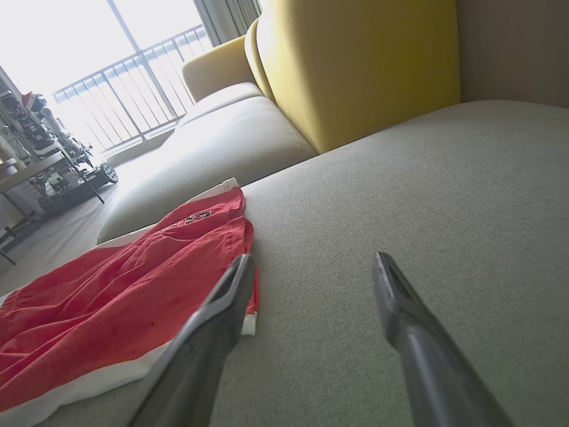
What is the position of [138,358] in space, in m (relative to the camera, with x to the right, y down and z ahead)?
(-0.108, 0.108, 0.225)

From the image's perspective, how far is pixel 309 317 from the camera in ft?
0.687

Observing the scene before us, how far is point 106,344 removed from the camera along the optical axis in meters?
0.238

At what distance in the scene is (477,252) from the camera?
197 millimetres

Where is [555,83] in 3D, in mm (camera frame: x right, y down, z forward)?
(400, -192, 391)

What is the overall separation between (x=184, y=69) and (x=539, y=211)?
2581 millimetres

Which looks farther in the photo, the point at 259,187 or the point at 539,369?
the point at 259,187

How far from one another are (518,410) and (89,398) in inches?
11.05

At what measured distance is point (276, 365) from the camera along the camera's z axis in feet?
0.630

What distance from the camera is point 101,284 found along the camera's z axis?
30.4cm

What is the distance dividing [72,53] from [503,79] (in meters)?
3.502

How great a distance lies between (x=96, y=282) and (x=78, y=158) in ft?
8.463

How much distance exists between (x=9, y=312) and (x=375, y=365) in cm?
36.4

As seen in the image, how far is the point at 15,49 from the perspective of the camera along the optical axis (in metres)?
2.673

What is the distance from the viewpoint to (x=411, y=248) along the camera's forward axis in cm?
22.3

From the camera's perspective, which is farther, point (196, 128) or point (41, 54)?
point (41, 54)

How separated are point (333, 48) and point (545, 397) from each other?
53.4 centimetres

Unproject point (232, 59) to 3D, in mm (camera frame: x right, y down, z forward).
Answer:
(-379, -1147, 2206)

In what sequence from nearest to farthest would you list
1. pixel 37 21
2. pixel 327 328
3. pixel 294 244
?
1. pixel 327 328
2. pixel 294 244
3. pixel 37 21

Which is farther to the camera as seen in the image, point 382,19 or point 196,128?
point 196,128

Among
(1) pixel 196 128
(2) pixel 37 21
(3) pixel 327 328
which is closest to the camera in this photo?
(3) pixel 327 328

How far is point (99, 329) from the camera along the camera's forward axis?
0.242 meters

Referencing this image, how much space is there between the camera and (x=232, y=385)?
0.193 m
